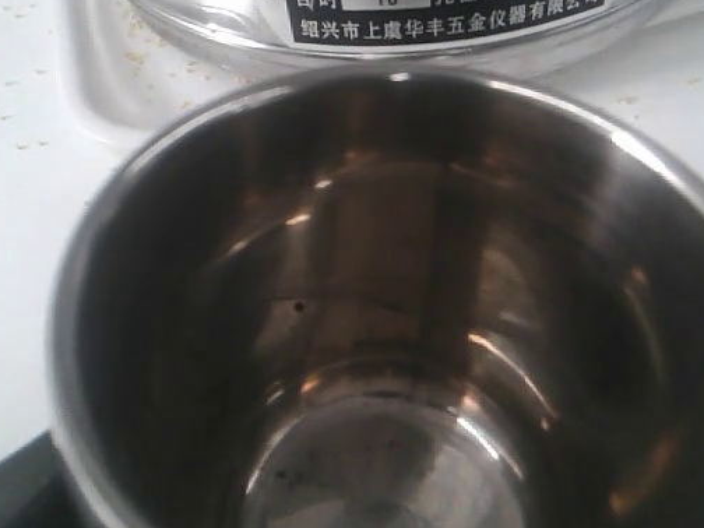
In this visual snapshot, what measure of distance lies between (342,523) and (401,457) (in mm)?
32

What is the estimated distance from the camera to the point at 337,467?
0.082 meters

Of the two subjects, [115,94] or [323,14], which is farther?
[115,94]

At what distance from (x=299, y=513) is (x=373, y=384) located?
3.2cm

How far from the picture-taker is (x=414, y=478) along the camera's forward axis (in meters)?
0.087

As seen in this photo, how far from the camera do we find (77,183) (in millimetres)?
182

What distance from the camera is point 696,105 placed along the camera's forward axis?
18.4cm

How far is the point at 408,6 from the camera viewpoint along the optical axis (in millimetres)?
150

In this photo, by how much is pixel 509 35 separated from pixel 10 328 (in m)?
0.131

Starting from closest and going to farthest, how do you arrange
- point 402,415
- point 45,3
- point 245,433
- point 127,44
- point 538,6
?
point 402,415
point 245,433
point 538,6
point 127,44
point 45,3

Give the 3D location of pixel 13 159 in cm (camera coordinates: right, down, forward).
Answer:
(-9.0, -2.8, 18.8)

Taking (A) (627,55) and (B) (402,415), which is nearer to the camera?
(B) (402,415)

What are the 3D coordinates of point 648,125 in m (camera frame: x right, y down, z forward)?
(0.080, -0.037, 0.181)

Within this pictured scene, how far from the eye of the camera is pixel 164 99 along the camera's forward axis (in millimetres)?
194

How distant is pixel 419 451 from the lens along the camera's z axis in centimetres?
8.5

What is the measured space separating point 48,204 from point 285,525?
135mm

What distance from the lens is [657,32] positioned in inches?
8.01

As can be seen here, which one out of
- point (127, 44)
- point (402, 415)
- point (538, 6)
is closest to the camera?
point (402, 415)

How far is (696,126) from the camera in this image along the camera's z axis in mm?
179

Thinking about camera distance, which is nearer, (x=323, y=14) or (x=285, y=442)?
(x=285, y=442)

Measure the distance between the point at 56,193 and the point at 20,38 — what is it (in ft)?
0.241

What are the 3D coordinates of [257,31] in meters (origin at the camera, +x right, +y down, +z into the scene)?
(-0.023, -0.056, 0.164)
